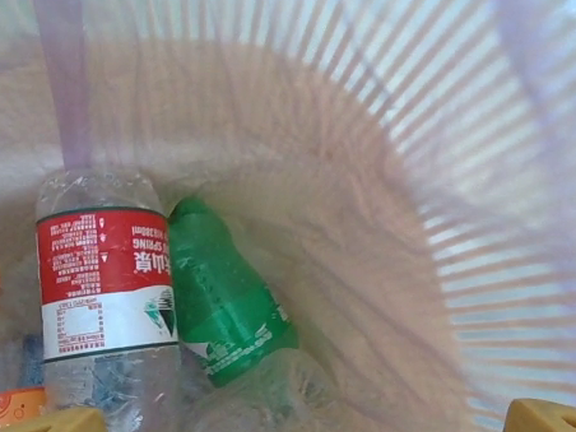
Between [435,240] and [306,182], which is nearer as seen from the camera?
[435,240]

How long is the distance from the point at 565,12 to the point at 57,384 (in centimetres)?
22.5

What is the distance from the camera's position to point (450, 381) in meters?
0.16

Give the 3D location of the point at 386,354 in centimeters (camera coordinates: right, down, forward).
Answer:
(4.2, 6.0, 21.0)

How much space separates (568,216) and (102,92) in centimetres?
16.1

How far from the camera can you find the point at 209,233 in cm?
30.3

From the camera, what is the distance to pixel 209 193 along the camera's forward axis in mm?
299

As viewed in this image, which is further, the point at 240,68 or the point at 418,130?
the point at 240,68

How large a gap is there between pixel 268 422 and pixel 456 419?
0.353ft

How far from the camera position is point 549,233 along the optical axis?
113 millimetres

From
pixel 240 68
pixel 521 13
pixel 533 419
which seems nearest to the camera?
pixel 533 419

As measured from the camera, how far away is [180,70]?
0.607 ft

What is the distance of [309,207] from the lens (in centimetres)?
25.6

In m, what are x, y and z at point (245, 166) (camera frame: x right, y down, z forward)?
(-0.022, -0.026, 0.265)

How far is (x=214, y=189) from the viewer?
29.5 centimetres

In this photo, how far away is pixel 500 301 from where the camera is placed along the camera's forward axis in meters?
0.14

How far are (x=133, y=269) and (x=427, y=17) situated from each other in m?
0.16
